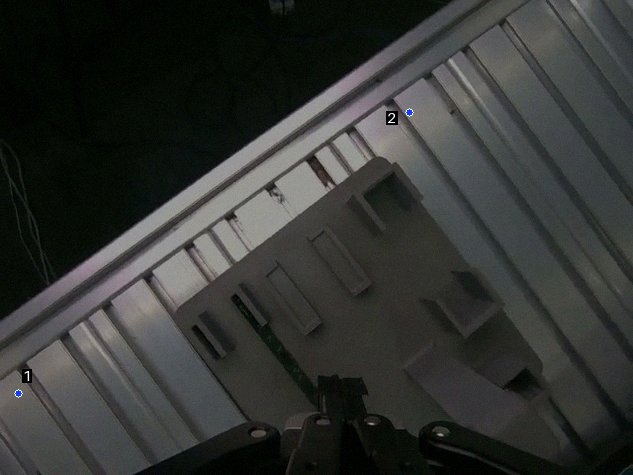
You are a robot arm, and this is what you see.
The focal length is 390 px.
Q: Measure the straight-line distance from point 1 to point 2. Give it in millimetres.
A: 381
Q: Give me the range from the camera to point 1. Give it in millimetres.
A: 301
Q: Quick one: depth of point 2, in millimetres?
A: 320
